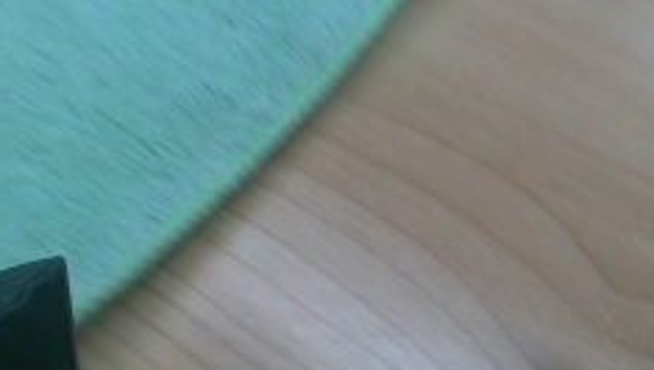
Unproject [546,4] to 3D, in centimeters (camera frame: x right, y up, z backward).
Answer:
(5.8, 4.8, -16.7)

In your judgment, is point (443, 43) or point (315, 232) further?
point (443, 43)

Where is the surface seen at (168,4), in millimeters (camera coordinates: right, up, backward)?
(-43, 48, -166)

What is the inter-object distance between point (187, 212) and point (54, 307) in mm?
56

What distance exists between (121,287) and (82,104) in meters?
0.051

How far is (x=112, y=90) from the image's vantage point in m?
0.150

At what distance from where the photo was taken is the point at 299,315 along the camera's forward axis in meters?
0.119

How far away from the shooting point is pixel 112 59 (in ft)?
0.510

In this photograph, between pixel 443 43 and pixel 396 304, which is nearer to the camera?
pixel 396 304

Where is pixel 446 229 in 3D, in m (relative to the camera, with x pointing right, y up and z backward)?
(0.025, -0.010, -0.130)

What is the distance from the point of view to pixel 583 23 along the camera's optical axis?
16.3 cm

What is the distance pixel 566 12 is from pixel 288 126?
8.1 cm

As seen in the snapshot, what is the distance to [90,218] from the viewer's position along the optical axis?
0.429ft

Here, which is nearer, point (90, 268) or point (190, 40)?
point (90, 268)

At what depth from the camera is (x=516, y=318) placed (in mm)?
119

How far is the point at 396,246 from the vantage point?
0.419ft

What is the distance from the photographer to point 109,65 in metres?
0.154

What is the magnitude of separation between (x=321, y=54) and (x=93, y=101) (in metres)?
0.057

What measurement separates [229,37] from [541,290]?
0.322ft

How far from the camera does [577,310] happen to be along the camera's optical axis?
0.394 feet

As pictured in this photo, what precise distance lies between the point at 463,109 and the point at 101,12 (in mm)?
98
